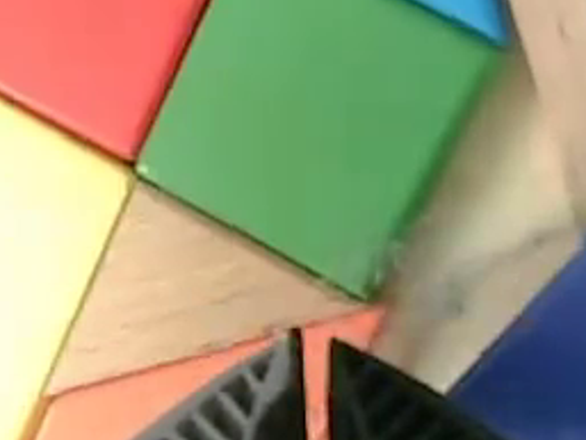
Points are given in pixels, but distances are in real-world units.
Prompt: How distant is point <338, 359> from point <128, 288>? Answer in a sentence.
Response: The real-world distance between point <128, 288> and point <338, 359> is approximately 3.2 cm.

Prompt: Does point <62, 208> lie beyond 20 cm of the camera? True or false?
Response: false

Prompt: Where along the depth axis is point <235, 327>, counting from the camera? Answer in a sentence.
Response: In camera coordinates, point <235, 327> has a depth of 13.4 cm.

